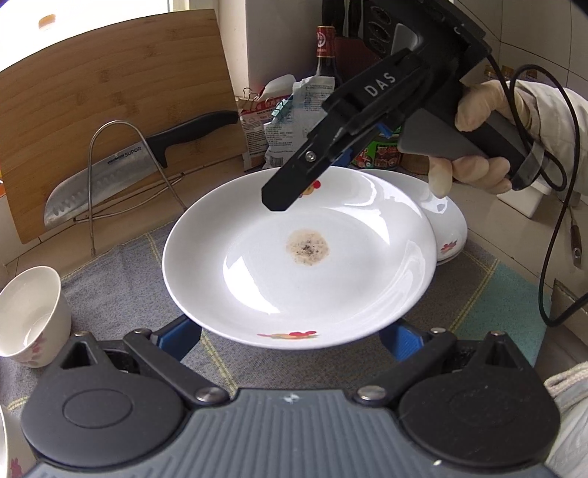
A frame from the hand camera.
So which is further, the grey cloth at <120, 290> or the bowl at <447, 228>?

the bowl

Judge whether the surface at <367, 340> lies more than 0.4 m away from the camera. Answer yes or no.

no

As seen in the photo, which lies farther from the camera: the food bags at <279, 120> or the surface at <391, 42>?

the food bags at <279, 120>

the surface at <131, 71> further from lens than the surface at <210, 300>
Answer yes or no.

yes

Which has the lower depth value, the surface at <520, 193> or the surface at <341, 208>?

the surface at <341, 208>

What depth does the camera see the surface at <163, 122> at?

0.309 m

